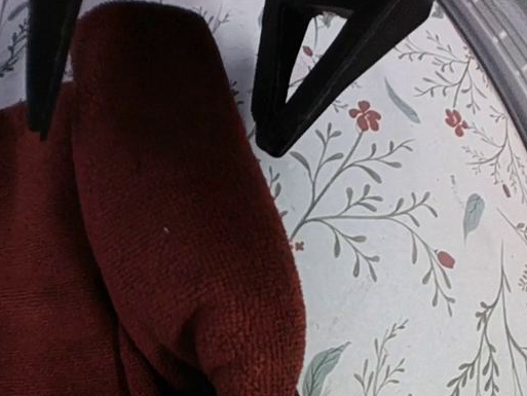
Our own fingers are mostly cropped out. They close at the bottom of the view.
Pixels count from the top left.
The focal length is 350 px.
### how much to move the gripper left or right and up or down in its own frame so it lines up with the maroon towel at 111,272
left 3.6 cm, up 3.6 cm

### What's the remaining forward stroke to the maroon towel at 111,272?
about 0.6 cm

